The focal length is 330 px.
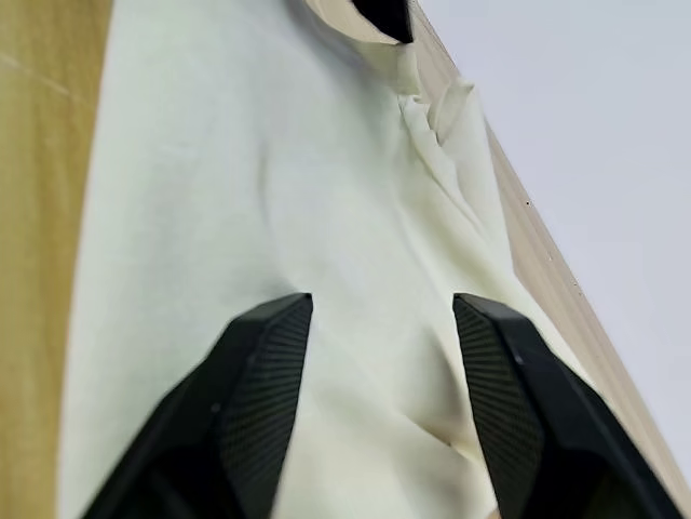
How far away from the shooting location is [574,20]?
0.466 meters

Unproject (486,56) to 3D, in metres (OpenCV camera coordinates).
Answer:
(0.224, -0.371, 0.550)

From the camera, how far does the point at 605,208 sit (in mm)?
454

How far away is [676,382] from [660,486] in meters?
0.510

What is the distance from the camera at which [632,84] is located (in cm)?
43.1

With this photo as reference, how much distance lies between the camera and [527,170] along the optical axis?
0.516 meters

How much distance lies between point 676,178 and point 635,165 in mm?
48

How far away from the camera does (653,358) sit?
0.421m

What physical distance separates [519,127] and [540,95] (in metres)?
0.049

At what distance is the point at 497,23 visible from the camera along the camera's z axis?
53.4 cm

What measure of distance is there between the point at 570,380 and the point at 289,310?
6.1 cm

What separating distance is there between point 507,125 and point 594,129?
0.121m

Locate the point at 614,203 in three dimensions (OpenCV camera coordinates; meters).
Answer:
(0.358, -0.101, 0.448)

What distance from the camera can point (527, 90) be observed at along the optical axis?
20.25 inches

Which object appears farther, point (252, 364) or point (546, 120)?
point (546, 120)

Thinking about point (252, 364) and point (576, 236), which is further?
point (576, 236)

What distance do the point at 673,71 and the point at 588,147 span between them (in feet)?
0.405

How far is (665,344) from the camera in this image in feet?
1.357

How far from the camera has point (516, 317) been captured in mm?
77

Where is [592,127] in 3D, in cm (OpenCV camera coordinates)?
(33.9, -21.3, 46.2)
